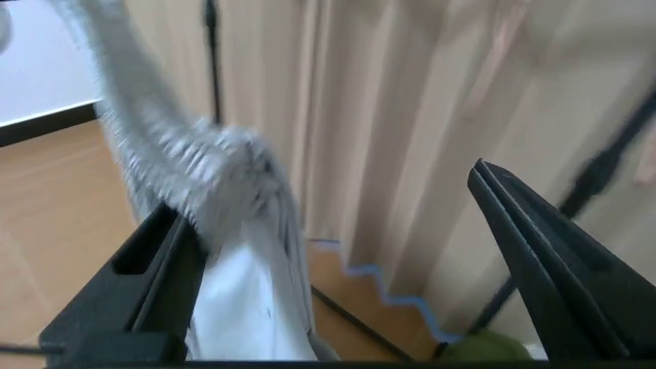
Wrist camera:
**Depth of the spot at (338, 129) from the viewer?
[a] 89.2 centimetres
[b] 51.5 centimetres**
a

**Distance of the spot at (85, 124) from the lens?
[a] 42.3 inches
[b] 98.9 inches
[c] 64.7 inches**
c

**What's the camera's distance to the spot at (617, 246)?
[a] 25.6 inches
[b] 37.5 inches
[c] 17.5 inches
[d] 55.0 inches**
a

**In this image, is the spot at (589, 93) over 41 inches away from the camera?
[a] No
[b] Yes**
a

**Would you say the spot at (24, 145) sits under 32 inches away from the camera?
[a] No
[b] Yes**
a

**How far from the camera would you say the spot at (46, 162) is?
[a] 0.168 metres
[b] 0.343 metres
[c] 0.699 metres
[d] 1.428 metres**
d

